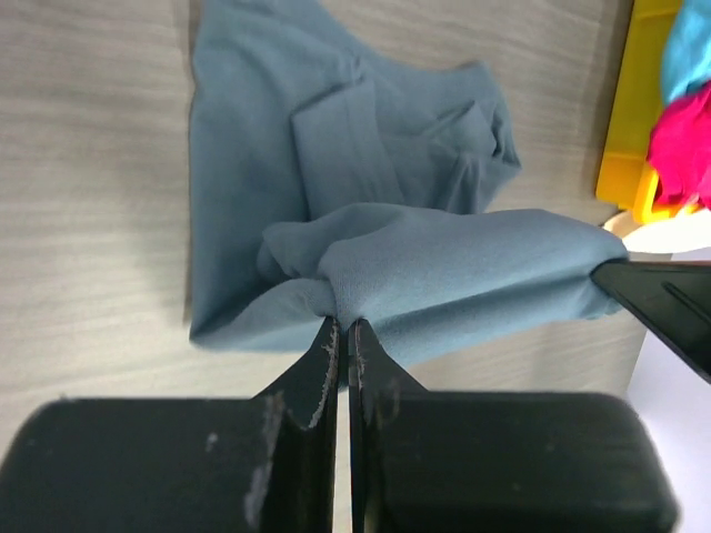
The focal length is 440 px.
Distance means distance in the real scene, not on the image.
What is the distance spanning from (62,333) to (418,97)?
273 millimetres

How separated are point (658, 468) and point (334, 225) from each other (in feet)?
0.653

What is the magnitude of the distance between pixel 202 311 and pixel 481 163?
0.239 metres

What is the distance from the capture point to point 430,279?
0.550 ft

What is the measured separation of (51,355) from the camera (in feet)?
0.795

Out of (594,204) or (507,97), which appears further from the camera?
(594,204)

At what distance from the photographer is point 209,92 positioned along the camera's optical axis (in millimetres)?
242

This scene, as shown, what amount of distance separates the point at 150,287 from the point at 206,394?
8.9 centimetres

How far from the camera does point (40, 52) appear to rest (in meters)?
0.201

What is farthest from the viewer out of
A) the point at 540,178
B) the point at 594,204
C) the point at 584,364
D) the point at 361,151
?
the point at 584,364

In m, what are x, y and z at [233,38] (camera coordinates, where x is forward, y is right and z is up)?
(0.240, -0.068, 0.128)

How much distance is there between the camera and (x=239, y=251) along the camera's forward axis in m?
0.275

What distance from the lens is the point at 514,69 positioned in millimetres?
354

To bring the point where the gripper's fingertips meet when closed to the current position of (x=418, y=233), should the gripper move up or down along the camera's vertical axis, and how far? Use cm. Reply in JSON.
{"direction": "up", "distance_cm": 3.3}

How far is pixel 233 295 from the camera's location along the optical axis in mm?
278

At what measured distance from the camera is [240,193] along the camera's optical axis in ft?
0.880

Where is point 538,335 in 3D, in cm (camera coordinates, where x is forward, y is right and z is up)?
(49.8, 20.8, -7.7)

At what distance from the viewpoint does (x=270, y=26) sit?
0.248 metres

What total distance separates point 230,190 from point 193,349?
4.21 inches

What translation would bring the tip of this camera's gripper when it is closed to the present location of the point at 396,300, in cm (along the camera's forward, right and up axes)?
(0.9, 1.8, 0.7)

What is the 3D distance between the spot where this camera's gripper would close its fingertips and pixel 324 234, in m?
0.086

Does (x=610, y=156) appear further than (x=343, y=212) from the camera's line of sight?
Yes

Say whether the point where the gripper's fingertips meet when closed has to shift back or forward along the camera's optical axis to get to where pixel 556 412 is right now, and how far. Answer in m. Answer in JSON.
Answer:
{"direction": "back", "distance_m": 0.116}

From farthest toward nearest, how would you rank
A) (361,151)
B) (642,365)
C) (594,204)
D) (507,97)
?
(642,365), (594,204), (507,97), (361,151)

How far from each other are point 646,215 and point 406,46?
29.1cm

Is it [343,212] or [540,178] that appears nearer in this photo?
[343,212]

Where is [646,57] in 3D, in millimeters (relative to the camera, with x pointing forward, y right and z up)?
(393, 264, 193)
